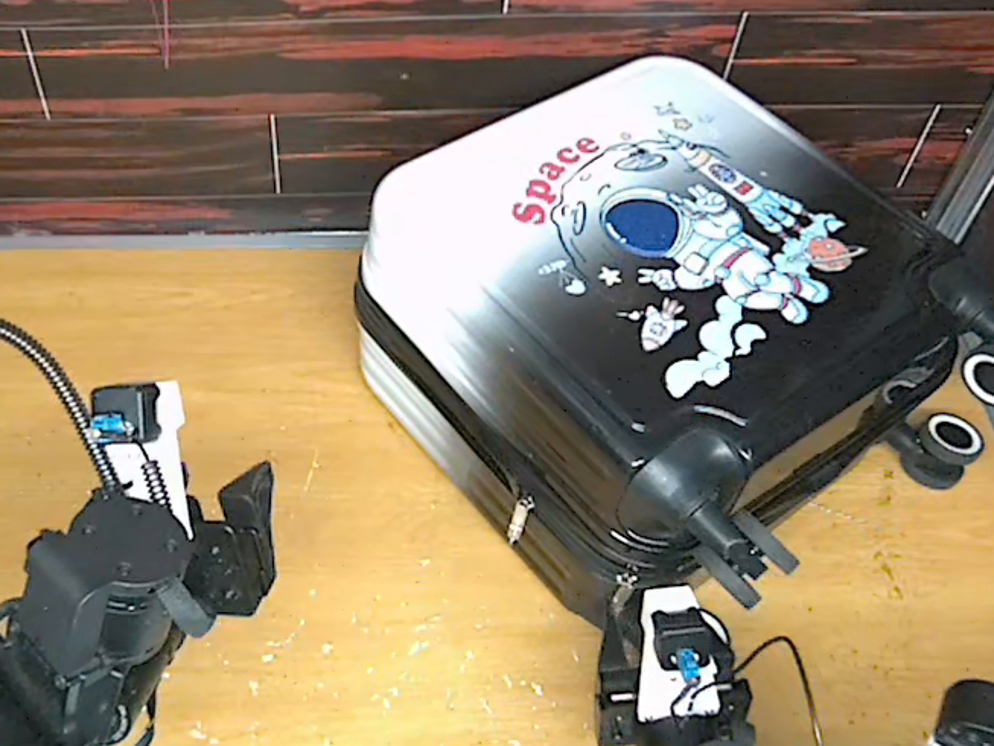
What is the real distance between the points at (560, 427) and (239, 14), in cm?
49.6
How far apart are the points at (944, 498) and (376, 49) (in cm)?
67.3
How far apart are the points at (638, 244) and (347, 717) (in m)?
0.448
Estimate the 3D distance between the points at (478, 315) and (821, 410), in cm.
25.8
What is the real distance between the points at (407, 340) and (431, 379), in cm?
4.2
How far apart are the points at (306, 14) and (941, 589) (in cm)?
76.6
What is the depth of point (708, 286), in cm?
87.9
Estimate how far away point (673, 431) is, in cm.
78.8
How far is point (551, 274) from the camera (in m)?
0.881
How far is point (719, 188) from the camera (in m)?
0.952
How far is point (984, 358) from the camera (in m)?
0.890
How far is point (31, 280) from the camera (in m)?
1.211
